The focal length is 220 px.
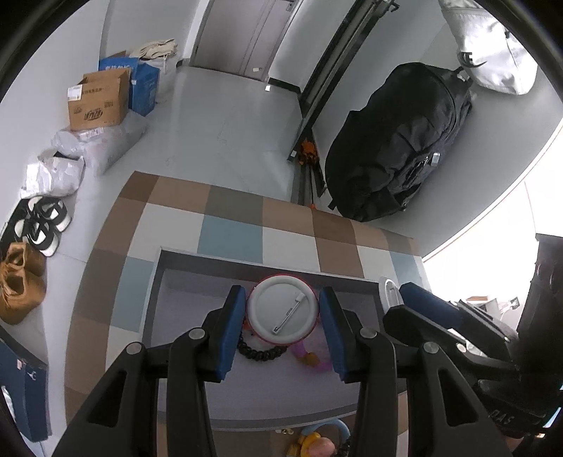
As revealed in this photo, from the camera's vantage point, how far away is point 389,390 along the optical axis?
0.047 metres

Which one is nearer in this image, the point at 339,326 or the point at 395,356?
the point at 395,356

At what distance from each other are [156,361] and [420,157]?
47.4 centimetres

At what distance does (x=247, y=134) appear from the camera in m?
1.113

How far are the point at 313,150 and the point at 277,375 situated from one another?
113.1 cm

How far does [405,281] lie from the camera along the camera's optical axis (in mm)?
270

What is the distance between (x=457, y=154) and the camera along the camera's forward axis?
33.1cm

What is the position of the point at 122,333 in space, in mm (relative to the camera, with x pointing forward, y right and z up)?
(120, -119, -71)

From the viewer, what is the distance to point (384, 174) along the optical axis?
41.3 cm

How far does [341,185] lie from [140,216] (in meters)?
0.460

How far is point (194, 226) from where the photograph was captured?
198 mm

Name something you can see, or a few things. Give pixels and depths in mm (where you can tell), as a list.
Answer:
- black beaded bracelet (260,354)
- shallow grey rectangular tray (165,302): 147 mm
- black backpack (398,148): 361 mm

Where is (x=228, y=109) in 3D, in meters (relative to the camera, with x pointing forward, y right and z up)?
(1.221, -0.343, 0.864)

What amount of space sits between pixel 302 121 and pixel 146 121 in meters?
1.125

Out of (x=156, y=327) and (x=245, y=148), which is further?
(x=245, y=148)

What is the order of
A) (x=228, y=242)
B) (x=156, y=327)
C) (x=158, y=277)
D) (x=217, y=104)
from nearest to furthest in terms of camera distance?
(x=158, y=277)
(x=156, y=327)
(x=228, y=242)
(x=217, y=104)

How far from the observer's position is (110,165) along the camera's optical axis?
0.642 metres

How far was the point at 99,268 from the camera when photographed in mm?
136
